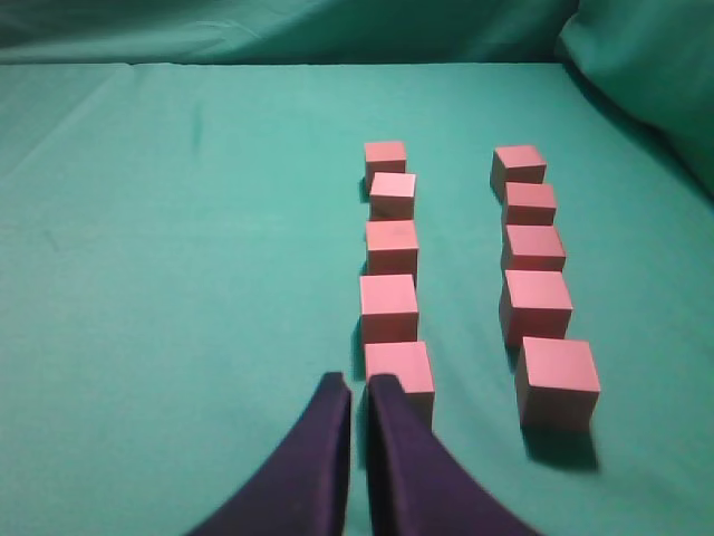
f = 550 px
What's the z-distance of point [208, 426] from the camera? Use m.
The depth is 0.25m.
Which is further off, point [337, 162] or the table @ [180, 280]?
I think point [337, 162].
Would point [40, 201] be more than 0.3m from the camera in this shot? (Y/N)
Y.
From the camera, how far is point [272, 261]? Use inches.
13in, roughly.
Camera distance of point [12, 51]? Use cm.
63cm.
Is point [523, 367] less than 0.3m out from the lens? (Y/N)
Y.
